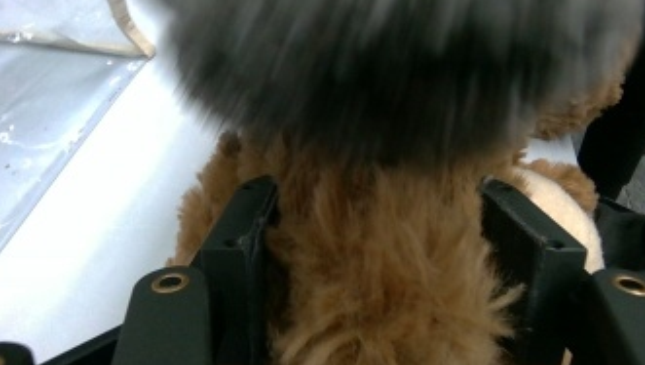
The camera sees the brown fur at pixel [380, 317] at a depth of 0.07m.
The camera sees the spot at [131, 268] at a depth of 0.20m.
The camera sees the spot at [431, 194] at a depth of 0.09m.
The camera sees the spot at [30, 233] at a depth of 0.21m.
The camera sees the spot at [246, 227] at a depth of 0.08m.
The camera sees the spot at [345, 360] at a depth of 0.07m.
